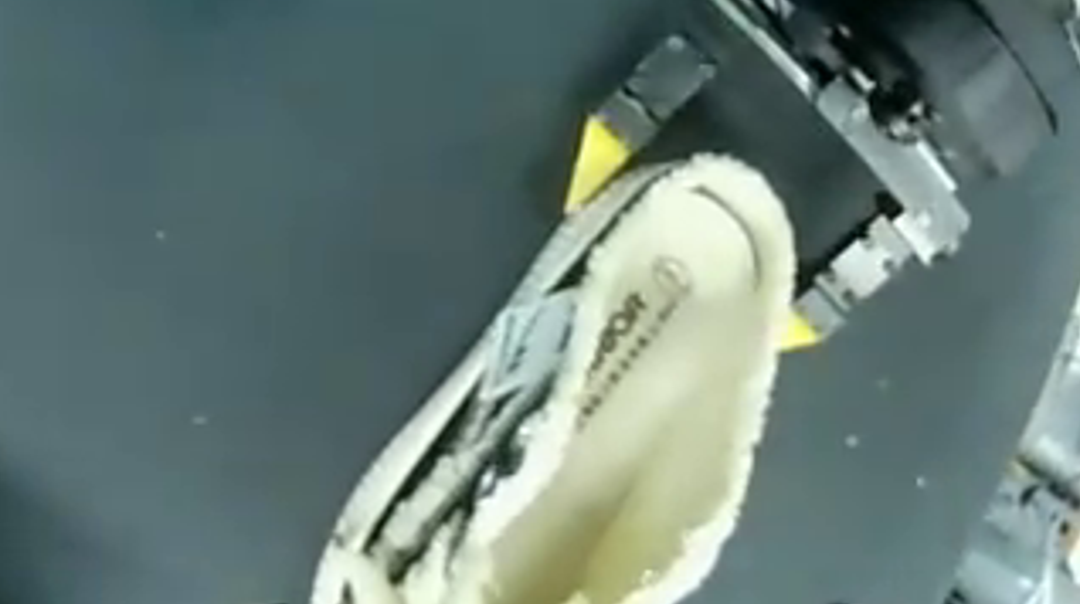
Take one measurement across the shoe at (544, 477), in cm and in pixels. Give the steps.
Actual size: about 10.8 cm
Edge pixels: (411, 420), (717, 552)
Apparent size = sqrt((717 - 411)^2 + (552 - 420)^2) = 333 px
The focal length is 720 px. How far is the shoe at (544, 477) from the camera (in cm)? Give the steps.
Depth = focal length * actual size / apparent size = 720 * 10.8 / 333 = 23.4 cm
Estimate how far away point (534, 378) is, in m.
0.21
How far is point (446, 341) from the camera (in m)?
0.27
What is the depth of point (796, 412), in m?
0.31
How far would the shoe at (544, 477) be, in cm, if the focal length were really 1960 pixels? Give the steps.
Depth = focal length * actual size / apparent size = 1960 * 10.8 / 333 = 63.6 cm
